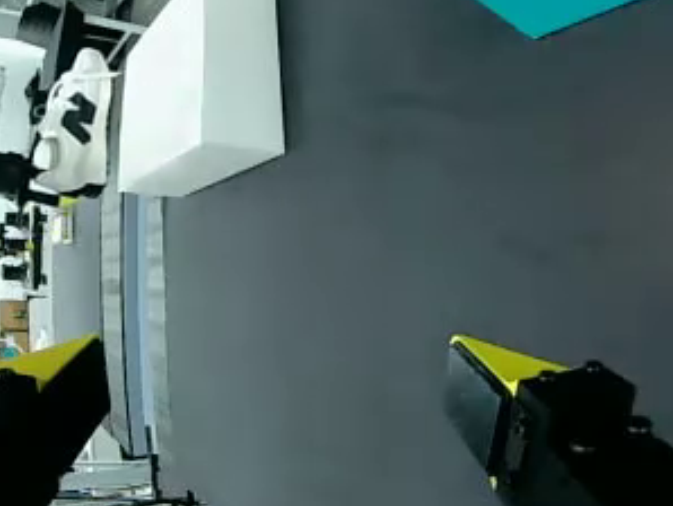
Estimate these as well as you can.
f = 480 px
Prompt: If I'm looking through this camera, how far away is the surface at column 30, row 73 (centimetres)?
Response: 374.9 cm

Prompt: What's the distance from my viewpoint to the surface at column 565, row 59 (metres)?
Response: 0.373 m

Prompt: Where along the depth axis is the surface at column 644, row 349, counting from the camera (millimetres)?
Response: 332 mm

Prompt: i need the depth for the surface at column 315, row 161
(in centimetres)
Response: 63.9 cm

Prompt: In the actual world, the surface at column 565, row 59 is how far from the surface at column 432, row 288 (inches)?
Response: 10.5 in

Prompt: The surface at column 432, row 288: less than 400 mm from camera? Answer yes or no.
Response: No

